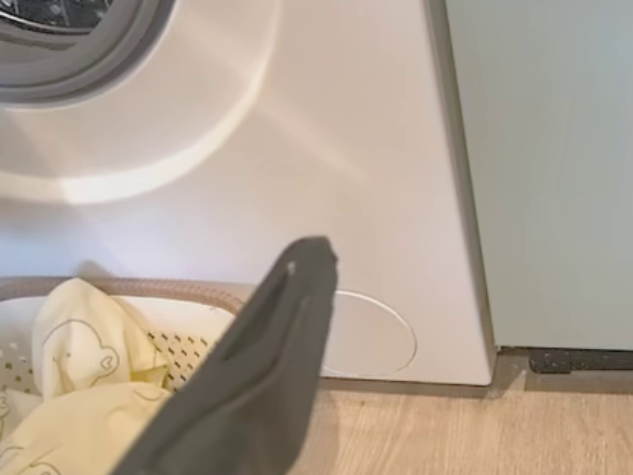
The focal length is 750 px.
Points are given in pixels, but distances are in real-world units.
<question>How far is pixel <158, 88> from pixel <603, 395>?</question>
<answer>approximately 0.427 m</answer>
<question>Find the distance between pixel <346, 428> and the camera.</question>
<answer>approximately 0.653 m</answer>
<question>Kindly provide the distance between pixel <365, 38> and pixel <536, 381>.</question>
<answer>approximately 0.362 m</answer>
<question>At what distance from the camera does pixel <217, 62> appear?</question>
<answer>approximately 0.479 m</answer>
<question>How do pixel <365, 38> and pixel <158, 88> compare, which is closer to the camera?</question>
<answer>pixel <365, 38></answer>
